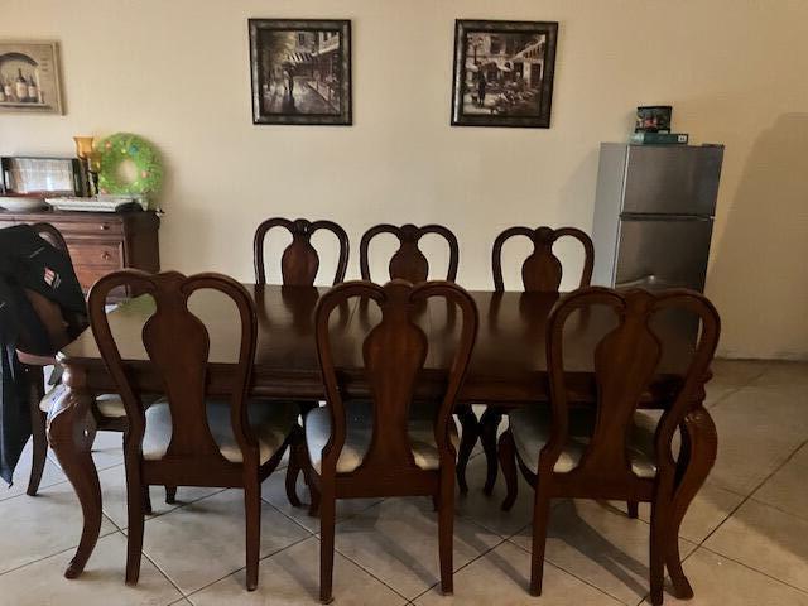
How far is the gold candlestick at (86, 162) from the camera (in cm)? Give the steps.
Endpoints: (84, 135), (86, 195)
Physical size ≈ 38.2 cm
Apparent size = √((86 − 84)² + (195 − 135)²) = 60 px
Focal length ≈ 600 px
Distance from the camera = focal length × physical size / apparent size = 600 × 38.2 / 60 = 382.0 cm
